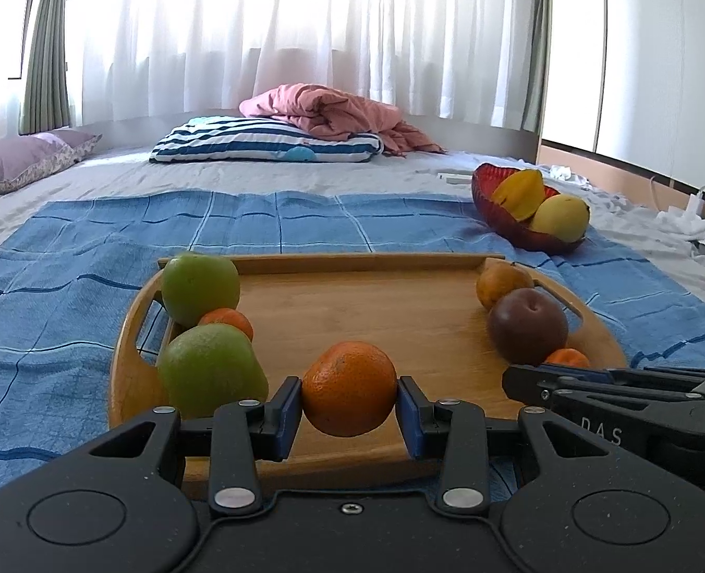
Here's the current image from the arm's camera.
Q: Camera distance of the point at x=549, y=7, in cm?
A: 136.5 centimeters, roughly.
Q: Camera distance of the point at x=569, y=61, in cm?
A: 132.0 centimeters, roughly.
Q: Camera distance of the point at x=573, y=343, in cm?
A: 29.0 centimeters, roughly.
Q: Camera distance of the point at x=210, y=414, in cm?
A: 17.0 centimeters, roughly.
Q: Camera distance of the point at x=507, y=114, in cm?
A: 172.5 centimeters, roughly.
